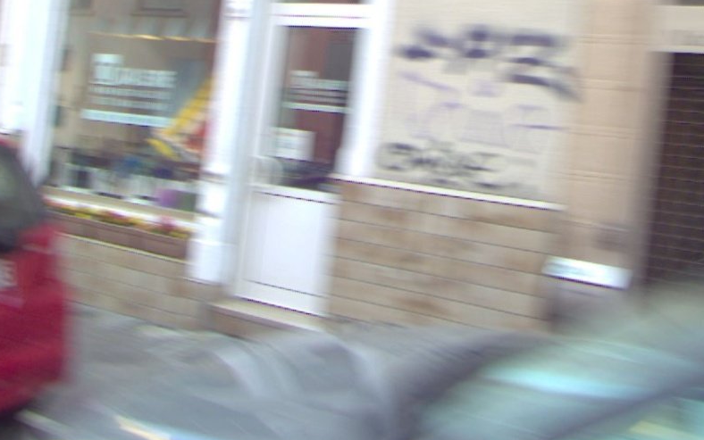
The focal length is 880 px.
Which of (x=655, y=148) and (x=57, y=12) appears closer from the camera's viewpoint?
(x=655, y=148)

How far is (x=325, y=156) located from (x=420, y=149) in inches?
223

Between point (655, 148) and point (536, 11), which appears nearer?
point (655, 148)

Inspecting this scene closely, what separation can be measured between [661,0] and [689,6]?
91 centimetres

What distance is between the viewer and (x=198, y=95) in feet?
27.6

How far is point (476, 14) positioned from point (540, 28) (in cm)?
43

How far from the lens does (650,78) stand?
4970 mm

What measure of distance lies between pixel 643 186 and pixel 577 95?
64 cm

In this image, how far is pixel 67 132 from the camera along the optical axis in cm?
828

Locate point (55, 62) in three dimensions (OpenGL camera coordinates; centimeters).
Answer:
(-265, 135, -779)

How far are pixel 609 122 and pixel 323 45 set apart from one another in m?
7.00

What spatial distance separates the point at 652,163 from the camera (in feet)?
16.4

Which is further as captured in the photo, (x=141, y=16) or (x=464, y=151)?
(x=141, y=16)

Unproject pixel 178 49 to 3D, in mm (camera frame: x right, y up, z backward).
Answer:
(-1925, 1819, -9645)

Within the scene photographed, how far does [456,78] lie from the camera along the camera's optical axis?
18.3 ft

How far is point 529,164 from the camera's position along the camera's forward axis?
533 cm

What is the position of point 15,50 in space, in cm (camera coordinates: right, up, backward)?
(-299, 145, -773)

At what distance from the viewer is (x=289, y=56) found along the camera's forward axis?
697cm

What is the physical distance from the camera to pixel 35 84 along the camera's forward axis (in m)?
7.77

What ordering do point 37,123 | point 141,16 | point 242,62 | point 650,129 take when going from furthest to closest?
point 141,16 → point 37,123 → point 242,62 → point 650,129

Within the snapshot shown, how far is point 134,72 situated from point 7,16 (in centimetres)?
155

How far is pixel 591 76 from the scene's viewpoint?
16.9ft

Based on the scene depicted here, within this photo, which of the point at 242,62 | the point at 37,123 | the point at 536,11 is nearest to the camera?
the point at 536,11
